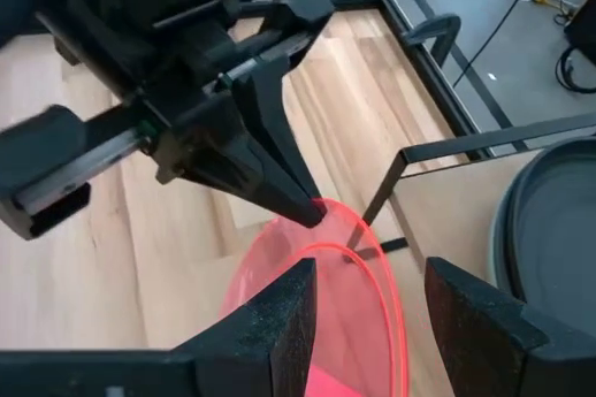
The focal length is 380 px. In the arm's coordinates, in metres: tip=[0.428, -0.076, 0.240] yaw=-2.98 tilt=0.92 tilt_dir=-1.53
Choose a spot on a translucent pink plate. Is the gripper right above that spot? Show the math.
Translucent pink plate: pixel (357, 381)
Spot straight below the gripper: (339, 326)
Error right in the image ≈ 0.005 m
Error up in the image ≈ -0.023 m
Image right, in the arm's axes = (cos(yaw), sin(yaw)) = (cos(-2.98), sin(-2.98)) = (-0.987, -0.161)
Image up, in the arm's axes = (-sin(yaw), cos(yaw)) = (0.161, -0.987)
Move = error right * image right + error up * image up = 0.005 * (-0.987, -0.161) + (-0.023) * (0.161, -0.987) = (-0.009, 0.022) m
Goal = tip + move = (0.428, -0.076) + (-0.009, 0.022) = (0.419, -0.054) m
Length of the move = sqrt((-0.009)^2 + 0.022^2) = 0.024 m
Lined up (within 0.02 m)? 0.024 >= 0.02, so no
